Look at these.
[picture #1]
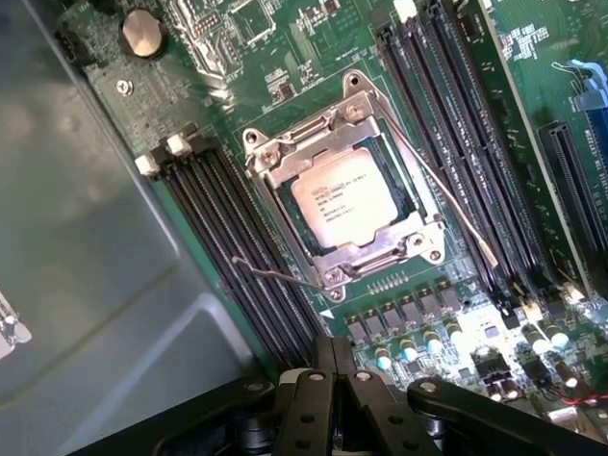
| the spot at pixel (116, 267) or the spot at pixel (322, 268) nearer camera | The spot at pixel (116, 267). |
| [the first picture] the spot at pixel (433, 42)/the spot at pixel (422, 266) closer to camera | The spot at pixel (433, 42). |
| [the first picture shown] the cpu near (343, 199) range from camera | 18 centimetres. |
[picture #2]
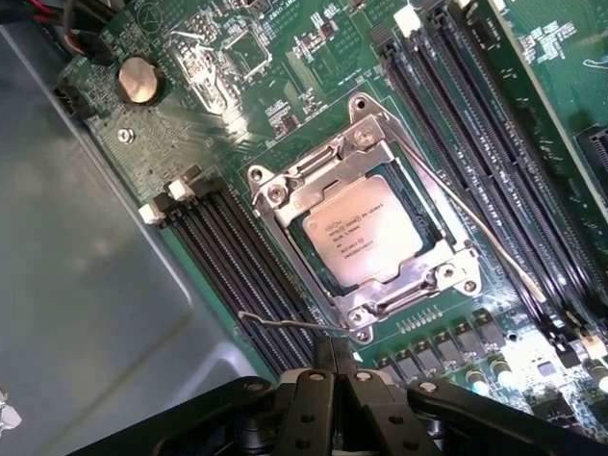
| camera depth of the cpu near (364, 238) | 17 centimetres. |
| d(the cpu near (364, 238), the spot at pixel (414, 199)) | 3 centimetres. |
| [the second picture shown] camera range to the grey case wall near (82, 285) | 15 centimetres. |
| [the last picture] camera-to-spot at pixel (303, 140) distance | 17 centimetres. |
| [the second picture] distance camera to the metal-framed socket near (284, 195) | 17 centimetres. |
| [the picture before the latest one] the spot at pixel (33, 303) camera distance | 12 centimetres. |
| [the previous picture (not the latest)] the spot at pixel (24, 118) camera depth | 15 centimetres. |
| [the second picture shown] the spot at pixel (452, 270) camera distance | 16 centimetres. |
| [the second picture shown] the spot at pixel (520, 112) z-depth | 14 centimetres. |
